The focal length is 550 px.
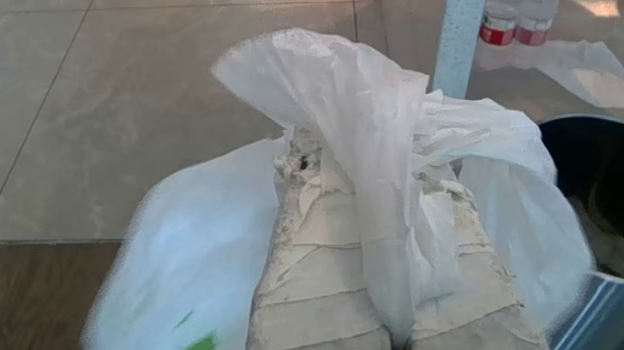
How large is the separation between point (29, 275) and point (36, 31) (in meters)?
0.64

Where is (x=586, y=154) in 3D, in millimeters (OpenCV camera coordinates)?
(327, -25, 657)

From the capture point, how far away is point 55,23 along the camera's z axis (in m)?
1.25

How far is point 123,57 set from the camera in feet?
3.82

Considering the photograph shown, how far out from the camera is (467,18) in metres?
0.58

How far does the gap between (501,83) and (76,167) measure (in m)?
0.81

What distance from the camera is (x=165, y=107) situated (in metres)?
1.07

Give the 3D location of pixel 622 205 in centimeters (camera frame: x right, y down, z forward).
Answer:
(37.5, 3.7, 67.1)

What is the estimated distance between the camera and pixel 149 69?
44.72 inches

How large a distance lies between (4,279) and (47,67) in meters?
0.50

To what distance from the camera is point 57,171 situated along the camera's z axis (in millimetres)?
975

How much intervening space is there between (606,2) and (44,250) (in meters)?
1.27

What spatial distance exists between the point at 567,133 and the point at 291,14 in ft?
2.50

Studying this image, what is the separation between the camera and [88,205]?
0.93 metres

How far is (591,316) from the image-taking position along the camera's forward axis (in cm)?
59.5

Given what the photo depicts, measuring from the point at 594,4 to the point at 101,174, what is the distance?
44.17 inches

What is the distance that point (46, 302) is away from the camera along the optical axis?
32.60 inches

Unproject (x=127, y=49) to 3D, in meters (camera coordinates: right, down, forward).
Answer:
(-0.401, -0.273, 1.184)
